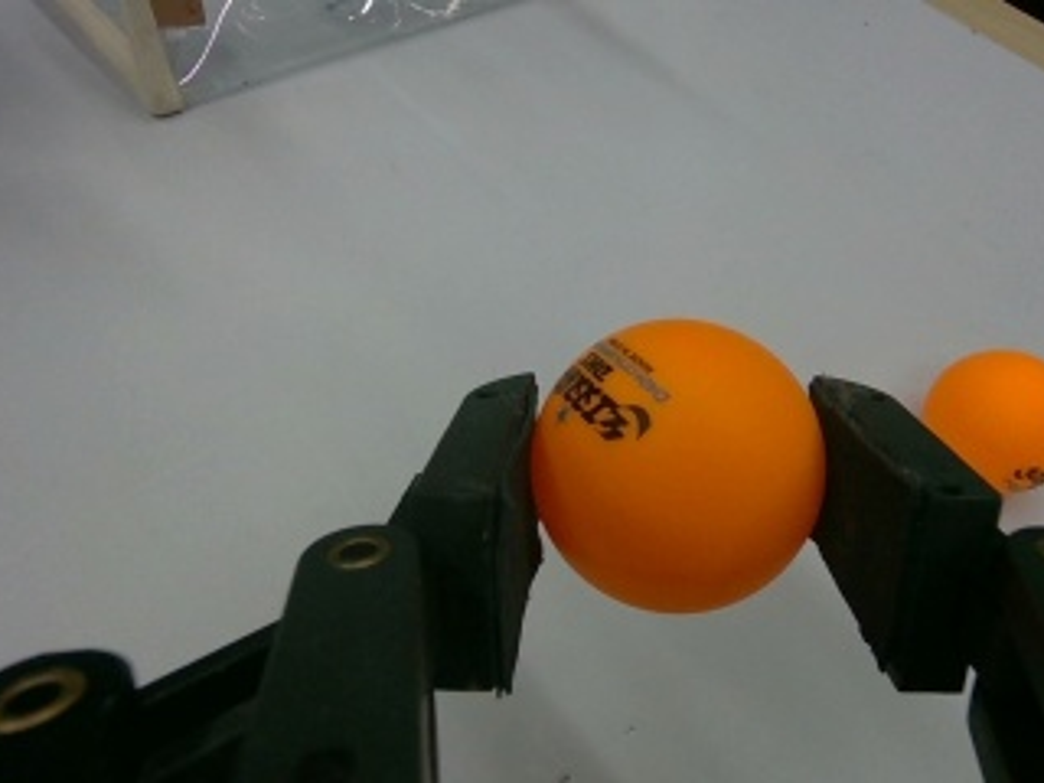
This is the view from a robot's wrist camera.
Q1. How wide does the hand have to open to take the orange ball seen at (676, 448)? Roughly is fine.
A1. 0.03 meters

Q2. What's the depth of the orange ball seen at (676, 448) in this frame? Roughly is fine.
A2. 0.07 meters

